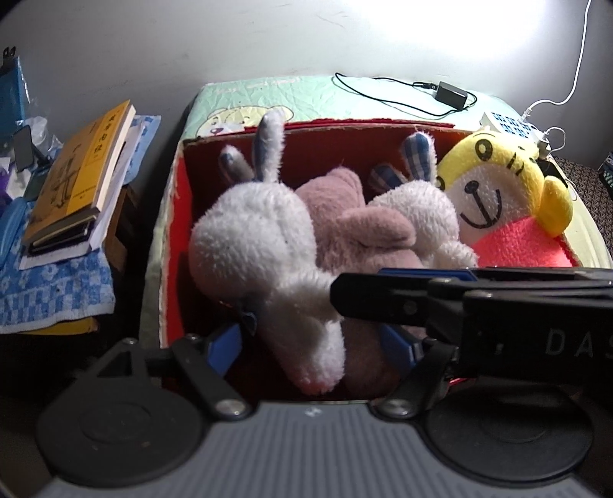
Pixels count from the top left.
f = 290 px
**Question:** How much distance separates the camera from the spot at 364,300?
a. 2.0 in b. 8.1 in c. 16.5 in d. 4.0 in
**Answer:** d

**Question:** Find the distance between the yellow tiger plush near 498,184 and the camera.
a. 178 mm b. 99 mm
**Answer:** a

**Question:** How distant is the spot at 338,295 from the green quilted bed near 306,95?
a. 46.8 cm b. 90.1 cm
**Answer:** a

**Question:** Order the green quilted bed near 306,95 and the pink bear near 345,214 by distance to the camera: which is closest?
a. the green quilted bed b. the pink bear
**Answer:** b

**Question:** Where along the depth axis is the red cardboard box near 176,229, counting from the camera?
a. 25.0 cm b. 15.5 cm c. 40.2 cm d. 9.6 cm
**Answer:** b

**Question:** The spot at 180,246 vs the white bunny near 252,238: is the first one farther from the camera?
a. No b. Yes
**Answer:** b

